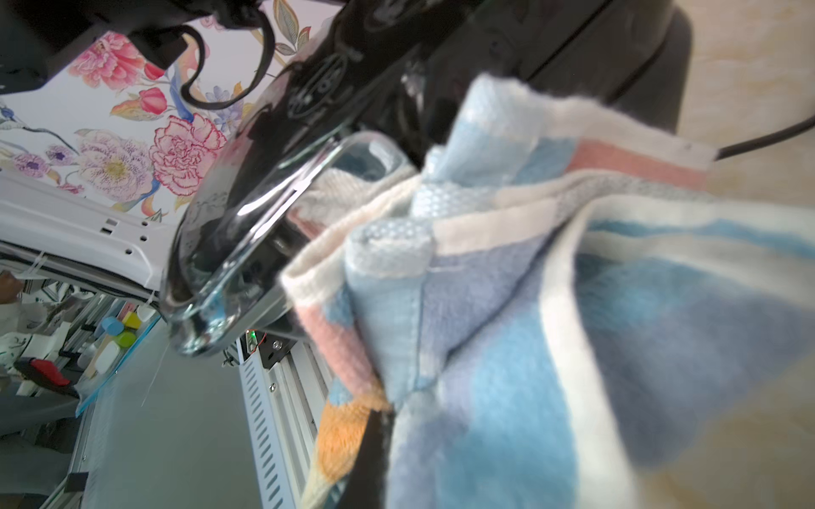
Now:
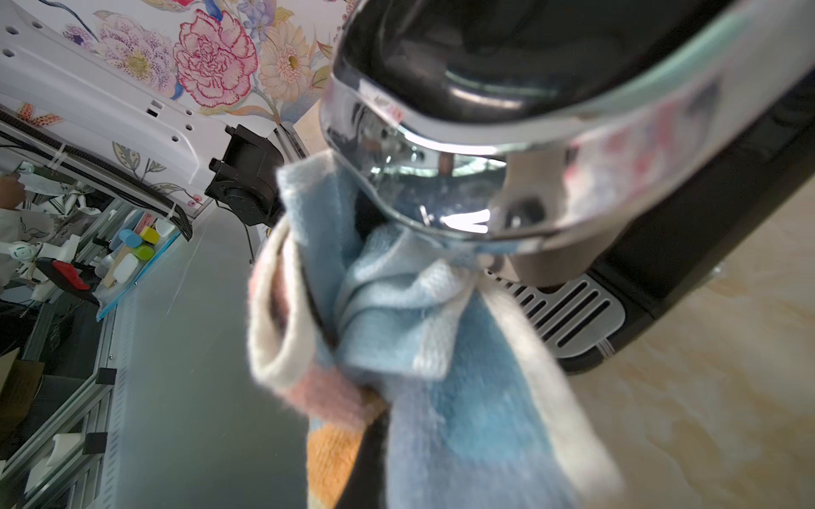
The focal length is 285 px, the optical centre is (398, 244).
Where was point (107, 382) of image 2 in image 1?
[77, 489]
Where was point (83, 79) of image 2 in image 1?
[35, 216]
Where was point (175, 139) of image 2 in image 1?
[128, 252]
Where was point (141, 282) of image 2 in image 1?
[121, 370]
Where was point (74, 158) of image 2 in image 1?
[54, 260]
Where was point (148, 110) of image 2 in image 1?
[102, 229]
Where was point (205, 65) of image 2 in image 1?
[179, 160]
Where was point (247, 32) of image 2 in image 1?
[218, 127]
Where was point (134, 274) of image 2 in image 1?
[115, 362]
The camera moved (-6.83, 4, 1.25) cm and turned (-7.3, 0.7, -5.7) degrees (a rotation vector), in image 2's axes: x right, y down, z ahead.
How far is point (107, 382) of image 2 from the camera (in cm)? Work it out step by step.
In image 1: (77, 489)
Lens distortion: small, but non-square pixels can throw off triangulation
Depth by eye ≈ 51.9 cm
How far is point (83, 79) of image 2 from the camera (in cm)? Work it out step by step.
In image 1: (35, 216)
Lens distortion: small, but non-square pixels can throw off triangulation
Depth by eye ≈ 23.8 cm
